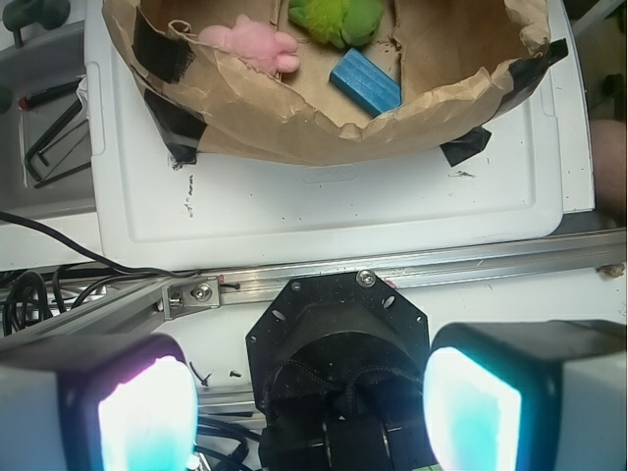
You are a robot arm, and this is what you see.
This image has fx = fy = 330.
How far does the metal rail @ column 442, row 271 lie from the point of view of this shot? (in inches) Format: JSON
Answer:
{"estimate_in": 10.2}
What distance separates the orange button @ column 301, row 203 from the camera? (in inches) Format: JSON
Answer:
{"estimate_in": null}
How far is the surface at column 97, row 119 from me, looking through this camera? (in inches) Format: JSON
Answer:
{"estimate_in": 10.9}
